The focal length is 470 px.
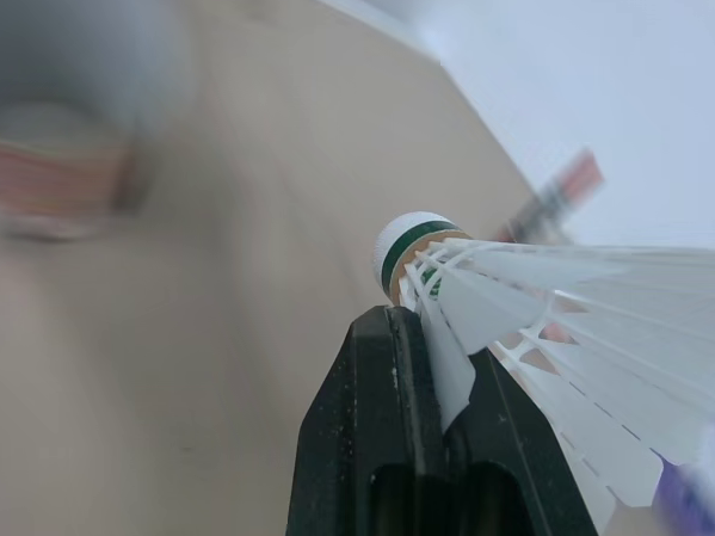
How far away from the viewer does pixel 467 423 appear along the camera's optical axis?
0.200ft

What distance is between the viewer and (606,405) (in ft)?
0.344

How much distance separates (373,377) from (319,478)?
0.049 feet

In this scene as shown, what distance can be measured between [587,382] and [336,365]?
0.066 metres

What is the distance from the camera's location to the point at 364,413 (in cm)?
6.1

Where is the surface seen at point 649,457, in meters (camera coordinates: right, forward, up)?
(0.067, 0.104, -0.043)

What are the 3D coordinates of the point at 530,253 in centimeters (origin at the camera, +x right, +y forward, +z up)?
(3.3, 8.9, 0.3)

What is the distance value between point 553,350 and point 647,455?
3.4 cm

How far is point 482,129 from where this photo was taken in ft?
2.596

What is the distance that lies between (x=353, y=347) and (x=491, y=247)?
38 mm

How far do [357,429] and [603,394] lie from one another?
73 mm

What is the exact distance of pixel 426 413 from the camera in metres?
0.062

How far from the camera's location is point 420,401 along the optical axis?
6.3 centimetres

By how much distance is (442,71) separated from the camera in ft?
2.820

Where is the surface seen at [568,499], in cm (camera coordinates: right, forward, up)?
(2.6, 5.6, -2.8)

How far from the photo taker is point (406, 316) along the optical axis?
0.079 m

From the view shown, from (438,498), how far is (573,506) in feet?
0.053

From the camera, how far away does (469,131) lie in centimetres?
74.8
